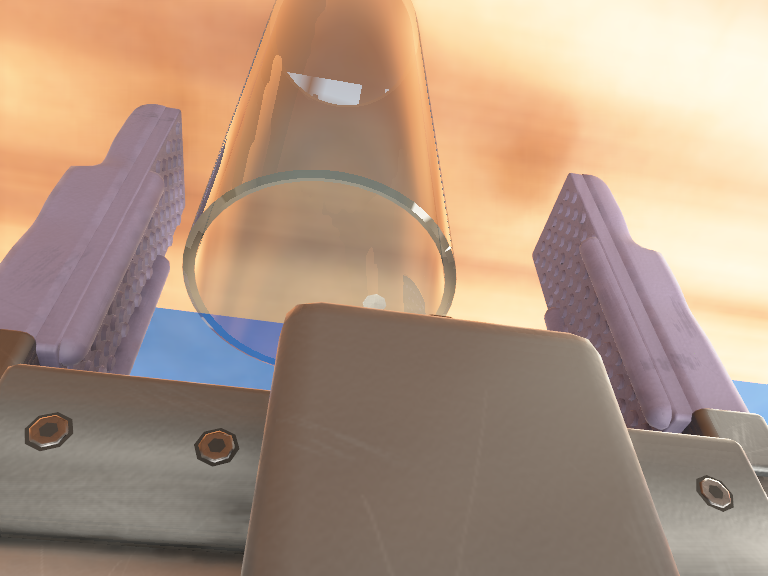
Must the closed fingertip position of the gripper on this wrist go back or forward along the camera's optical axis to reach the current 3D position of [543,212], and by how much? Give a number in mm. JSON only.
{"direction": "forward", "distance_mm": 27}

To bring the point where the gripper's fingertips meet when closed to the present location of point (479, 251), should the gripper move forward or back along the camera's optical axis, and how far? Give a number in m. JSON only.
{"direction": "forward", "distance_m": 0.037}

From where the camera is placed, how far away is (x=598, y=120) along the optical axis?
0.16 m

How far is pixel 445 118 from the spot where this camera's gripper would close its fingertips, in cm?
2.8

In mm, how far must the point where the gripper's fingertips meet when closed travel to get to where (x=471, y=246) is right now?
48

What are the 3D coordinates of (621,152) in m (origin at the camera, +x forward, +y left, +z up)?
(0.169, -0.067, 0.038)

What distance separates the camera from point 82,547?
5.9 cm

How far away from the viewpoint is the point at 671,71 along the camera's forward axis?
15.4 centimetres

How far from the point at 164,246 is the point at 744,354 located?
20.9cm

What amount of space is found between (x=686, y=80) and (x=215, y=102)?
122 mm

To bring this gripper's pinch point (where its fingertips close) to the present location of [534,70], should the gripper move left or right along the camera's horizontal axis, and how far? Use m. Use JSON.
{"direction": "right", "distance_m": 0.041}

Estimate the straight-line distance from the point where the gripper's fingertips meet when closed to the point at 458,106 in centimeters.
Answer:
3.2

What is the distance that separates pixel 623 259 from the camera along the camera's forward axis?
12.7 centimetres

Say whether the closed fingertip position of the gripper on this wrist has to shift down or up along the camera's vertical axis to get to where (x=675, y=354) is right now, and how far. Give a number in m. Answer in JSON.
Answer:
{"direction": "down", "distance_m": 0.037}

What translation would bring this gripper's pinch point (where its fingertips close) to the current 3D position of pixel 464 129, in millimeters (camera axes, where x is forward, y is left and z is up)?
(8, -25, 17)

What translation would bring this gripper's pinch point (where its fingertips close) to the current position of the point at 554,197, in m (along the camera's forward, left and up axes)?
(0.023, -0.053, 0.001)

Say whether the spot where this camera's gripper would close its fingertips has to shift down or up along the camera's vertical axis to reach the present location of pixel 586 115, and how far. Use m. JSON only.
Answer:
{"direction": "up", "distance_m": 0.020}

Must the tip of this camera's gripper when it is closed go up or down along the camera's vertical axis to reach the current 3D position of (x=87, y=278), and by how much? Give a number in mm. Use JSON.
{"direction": "down", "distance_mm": 24}

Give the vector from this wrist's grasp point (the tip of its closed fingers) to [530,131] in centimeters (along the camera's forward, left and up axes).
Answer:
(0.9, -4.3, 1.7)

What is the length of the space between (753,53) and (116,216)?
0.15 meters
